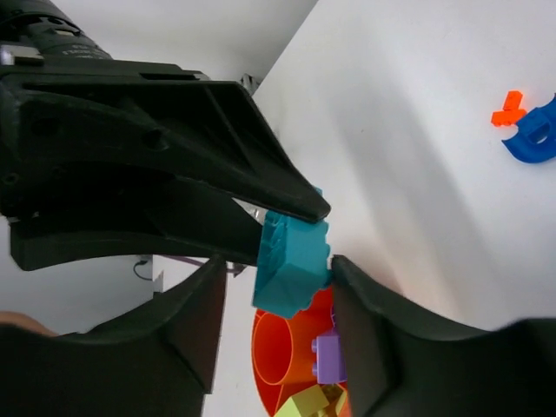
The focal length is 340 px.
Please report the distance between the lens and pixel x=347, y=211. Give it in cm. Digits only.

42.1

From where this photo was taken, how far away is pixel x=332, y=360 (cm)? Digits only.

24.0

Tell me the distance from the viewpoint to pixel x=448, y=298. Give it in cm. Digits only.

29.8

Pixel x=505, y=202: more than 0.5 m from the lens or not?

no

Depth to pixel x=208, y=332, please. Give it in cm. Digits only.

11.2

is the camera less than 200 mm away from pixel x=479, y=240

no

